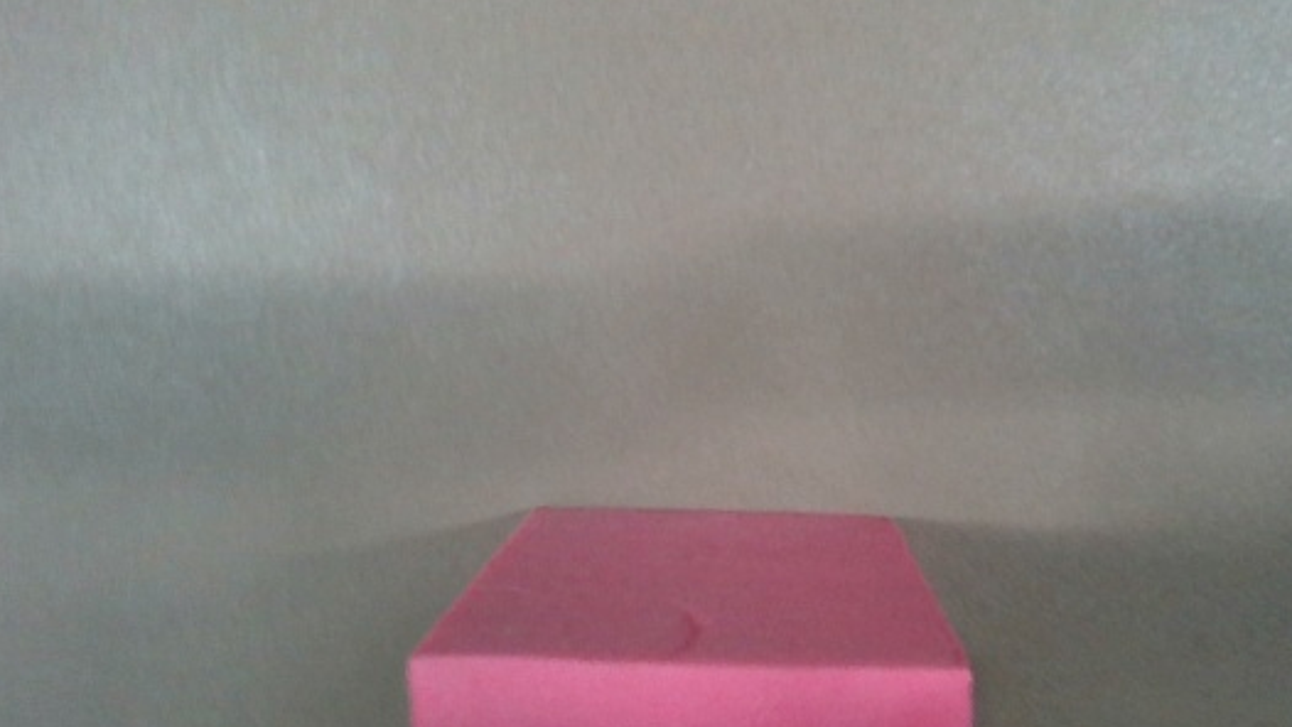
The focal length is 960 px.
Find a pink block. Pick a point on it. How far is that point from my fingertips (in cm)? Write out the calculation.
Where the fingertips would meet: at (714, 716), depth: about 16.4 cm
Pink block: at (703, 688), depth: about 9.8 cm
Ahead = object depth - fingertip depth = 9.8 - 16.4 = -6.6 cm
Right of the fingertips: about 0.3 cm
Down from the fingertips: about -2.8 cm
Total distance = sqrt(ahead^2 + right^2 + down^2) = sqrt((-6.6)^2 + 0.3^2 + (-2.8)^2) = 7.2 cm
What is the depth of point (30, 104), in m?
0.149
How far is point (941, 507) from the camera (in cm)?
15.8
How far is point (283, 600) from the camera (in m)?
0.159
